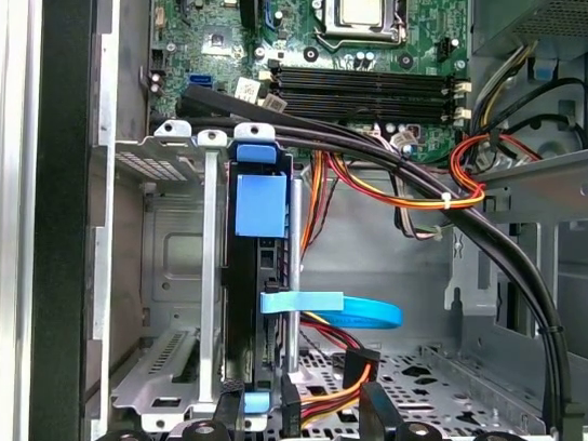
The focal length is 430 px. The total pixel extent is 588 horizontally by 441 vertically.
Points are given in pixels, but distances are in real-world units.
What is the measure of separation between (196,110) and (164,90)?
0.058 m

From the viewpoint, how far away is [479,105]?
336 millimetres

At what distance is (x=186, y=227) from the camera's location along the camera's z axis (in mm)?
329

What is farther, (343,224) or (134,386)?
(343,224)

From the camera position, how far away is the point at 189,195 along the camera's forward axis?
0.328 meters

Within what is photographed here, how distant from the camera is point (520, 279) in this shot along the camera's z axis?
0.755ft

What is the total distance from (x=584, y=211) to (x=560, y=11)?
0.151 meters

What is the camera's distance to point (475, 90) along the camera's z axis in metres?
0.353

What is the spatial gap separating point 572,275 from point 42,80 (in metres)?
0.323

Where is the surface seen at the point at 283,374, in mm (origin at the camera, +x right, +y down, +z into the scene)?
(-5, 67, 185)

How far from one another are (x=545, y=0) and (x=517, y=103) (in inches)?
2.93

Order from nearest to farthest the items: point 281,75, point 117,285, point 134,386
1. point 134,386
2. point 117,285
3. point 281,75

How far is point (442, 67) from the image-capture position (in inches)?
13.47

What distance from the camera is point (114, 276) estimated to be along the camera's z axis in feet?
0.804

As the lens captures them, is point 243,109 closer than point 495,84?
Yes

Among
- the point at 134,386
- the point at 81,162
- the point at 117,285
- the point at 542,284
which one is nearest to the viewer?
the point at 81,162

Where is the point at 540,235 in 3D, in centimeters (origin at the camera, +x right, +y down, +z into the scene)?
(14.5, 0.9, 25.4)

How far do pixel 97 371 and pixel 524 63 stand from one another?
0.379 metres

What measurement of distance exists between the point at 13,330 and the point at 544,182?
381 millimetres

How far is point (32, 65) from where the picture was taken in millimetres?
323

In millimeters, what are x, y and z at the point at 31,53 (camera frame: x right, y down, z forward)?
(-203, -130, 323)

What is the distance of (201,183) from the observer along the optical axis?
12.89 inches

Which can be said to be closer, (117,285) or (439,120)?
(117,285)
